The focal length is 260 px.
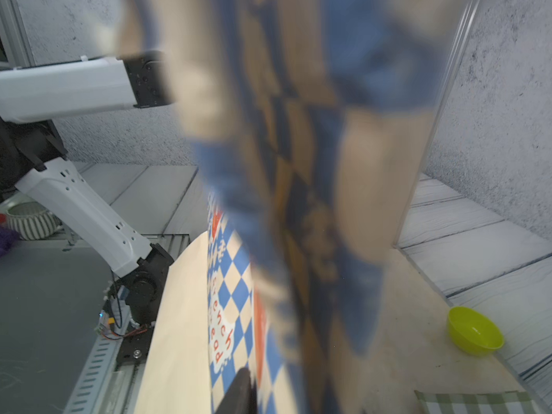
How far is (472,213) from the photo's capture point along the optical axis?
0.648 m

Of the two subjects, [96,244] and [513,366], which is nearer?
[96,244]

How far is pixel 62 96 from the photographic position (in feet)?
1.127

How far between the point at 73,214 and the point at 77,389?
0.851ft

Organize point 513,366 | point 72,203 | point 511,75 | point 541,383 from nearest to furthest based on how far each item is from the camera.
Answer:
point 72,203 → point 541,383 → point 513,366 → point 511,75

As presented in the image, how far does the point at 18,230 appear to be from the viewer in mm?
705

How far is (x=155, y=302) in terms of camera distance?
49.1cm

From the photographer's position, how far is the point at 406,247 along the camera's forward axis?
84.1cm

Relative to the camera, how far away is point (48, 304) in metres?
0.550

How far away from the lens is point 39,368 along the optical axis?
1.460ft

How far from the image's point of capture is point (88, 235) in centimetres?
43.3

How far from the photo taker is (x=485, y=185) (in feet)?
2.051

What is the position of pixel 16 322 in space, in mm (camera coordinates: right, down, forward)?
(-487, 203, 513)

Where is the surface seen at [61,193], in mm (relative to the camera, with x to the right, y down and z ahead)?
(-310, -17, 403)

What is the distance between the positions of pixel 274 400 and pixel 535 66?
2.553ft

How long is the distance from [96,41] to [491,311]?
1.016 meters

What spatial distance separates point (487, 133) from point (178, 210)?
833mm

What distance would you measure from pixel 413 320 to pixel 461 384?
14.4 centimetres

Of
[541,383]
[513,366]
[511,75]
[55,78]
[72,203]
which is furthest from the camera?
[511,75]

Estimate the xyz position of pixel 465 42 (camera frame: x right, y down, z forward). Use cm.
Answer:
(48.8, -39.0, 66.3)

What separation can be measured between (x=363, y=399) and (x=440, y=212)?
1.759 feet

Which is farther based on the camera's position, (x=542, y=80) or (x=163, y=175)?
(x=163, y=175)

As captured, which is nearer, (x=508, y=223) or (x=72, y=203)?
(x=72, y=203)
